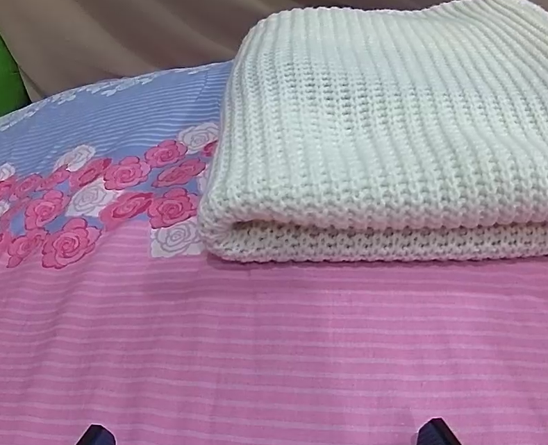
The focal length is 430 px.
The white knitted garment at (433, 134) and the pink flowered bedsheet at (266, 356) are 11cm apart.
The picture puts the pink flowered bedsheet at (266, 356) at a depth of 15cm.
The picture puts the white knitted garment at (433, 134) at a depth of 17cm.
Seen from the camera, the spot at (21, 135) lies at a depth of 37cm.
